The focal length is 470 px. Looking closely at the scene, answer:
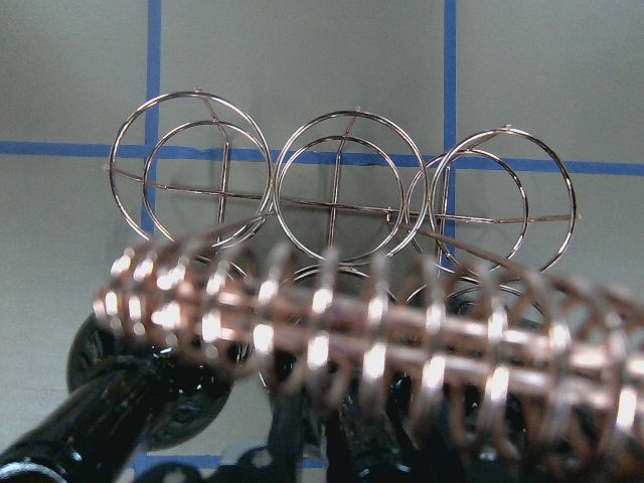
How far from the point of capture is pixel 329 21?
371 millimetres

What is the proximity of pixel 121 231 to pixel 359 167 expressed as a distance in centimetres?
19.2

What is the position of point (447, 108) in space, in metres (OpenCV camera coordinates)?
(0.096, -0.105, 0.374)

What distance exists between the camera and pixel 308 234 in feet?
1.200

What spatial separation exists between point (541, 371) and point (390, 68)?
0.920 ft

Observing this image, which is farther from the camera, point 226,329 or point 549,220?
point 549,220

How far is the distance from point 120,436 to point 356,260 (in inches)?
9.76

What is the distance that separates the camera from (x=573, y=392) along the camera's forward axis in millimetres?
155

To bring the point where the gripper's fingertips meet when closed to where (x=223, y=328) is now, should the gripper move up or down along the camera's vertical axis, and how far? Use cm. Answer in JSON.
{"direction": "up", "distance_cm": 2.7}

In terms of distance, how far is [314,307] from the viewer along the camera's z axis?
13.7 centimetres

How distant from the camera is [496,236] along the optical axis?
37.2cm

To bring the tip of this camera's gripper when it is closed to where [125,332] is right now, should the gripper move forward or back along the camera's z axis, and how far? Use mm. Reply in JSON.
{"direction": "forward", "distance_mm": 22}

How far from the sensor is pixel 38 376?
1.159 feet

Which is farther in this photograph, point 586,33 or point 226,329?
point 586,33

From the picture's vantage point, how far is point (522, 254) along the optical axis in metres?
0.374

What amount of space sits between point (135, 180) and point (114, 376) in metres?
0.233

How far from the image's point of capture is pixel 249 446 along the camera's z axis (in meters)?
0.361

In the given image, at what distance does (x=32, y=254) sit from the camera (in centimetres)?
35.5

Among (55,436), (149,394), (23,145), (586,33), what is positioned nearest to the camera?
(55,436)

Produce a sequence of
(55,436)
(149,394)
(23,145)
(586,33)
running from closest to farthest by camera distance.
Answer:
1. (55,436)
2. (149,394)
3. (23,145)
4. (586,33)

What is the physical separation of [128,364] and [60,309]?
0.226 meters

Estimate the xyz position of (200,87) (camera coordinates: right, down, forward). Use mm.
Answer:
(-100, -119, 364)

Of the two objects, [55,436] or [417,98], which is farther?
[417,98]

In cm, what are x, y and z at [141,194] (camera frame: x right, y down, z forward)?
(-14.4, -3.4, 36.0)

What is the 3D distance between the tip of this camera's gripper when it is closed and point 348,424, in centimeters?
3.3

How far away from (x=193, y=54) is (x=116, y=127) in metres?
0.083

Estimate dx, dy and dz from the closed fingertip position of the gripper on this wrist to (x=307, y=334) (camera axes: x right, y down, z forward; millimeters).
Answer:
(-17, -33, -29)
